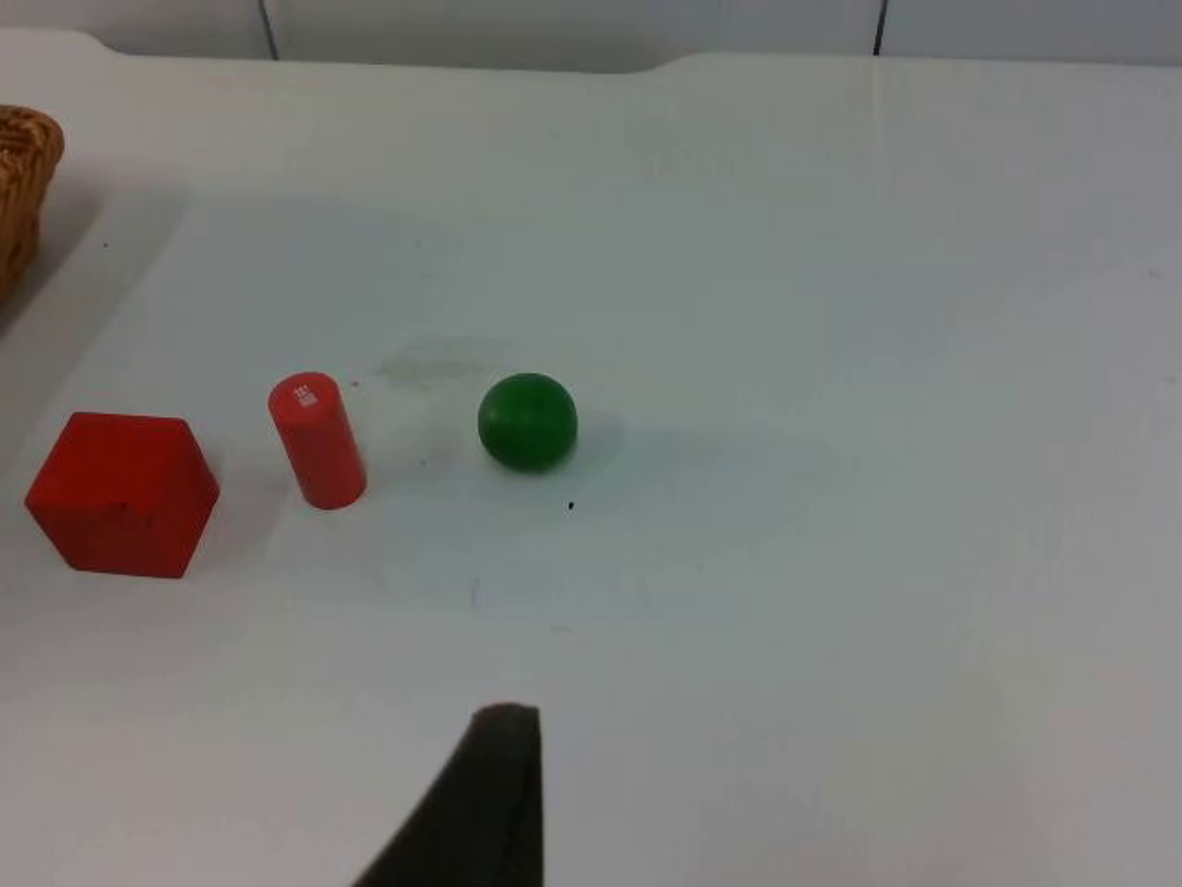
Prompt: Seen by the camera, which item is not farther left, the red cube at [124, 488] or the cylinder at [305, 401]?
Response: The cylinder

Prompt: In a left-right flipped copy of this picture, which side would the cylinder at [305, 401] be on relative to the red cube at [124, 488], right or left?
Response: Left

